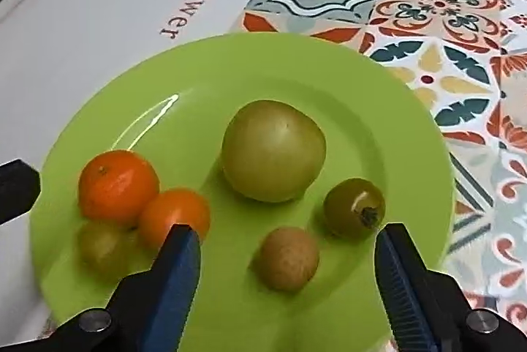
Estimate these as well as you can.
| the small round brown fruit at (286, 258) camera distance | 18 cm |
